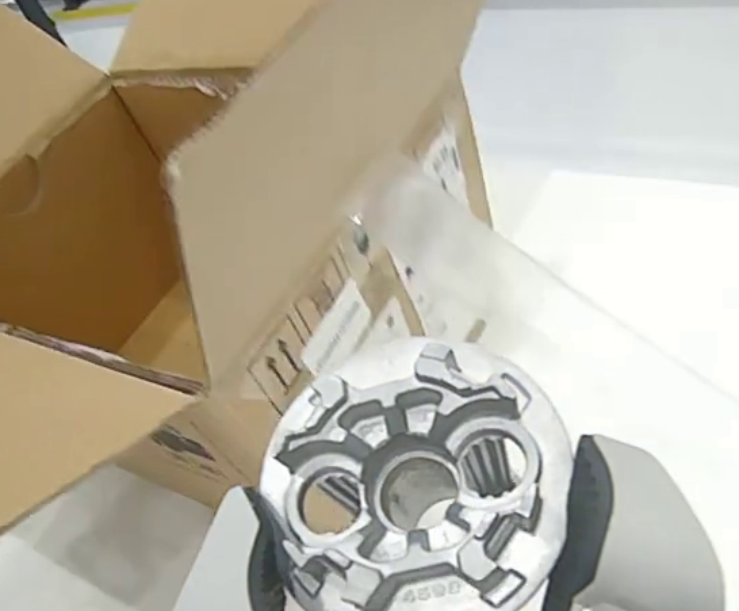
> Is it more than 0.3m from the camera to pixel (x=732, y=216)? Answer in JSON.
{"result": true}
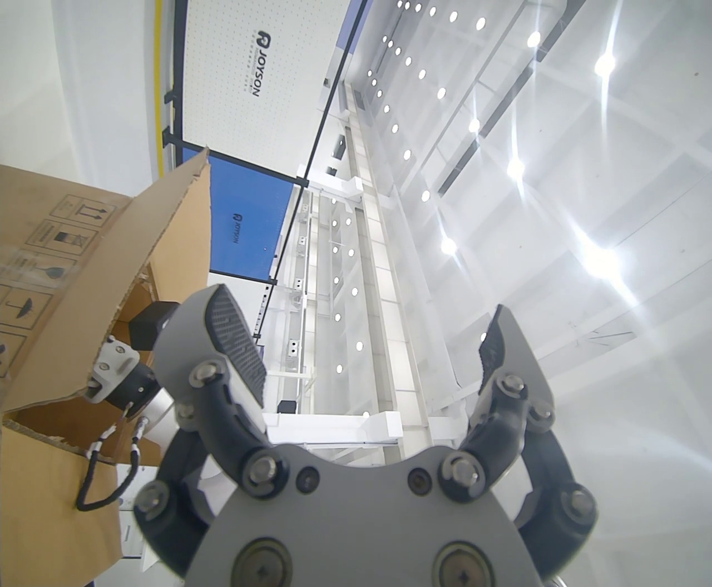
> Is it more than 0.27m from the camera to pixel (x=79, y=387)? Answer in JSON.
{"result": false}
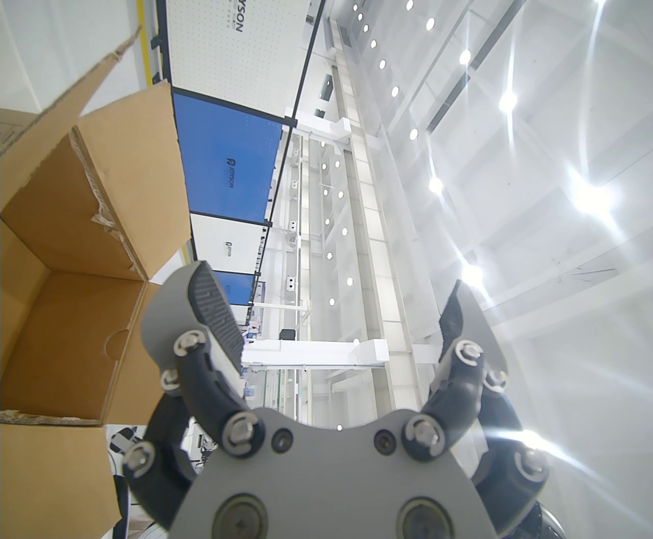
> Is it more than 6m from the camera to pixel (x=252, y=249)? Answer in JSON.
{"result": false}
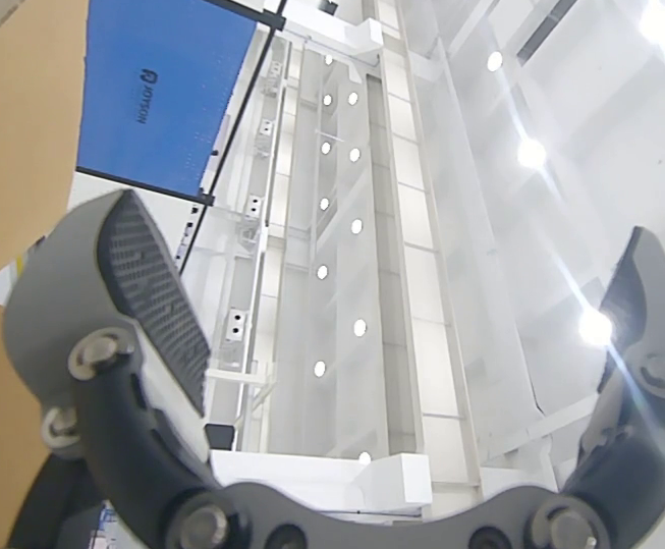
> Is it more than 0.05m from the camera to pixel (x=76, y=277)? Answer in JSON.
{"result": true}
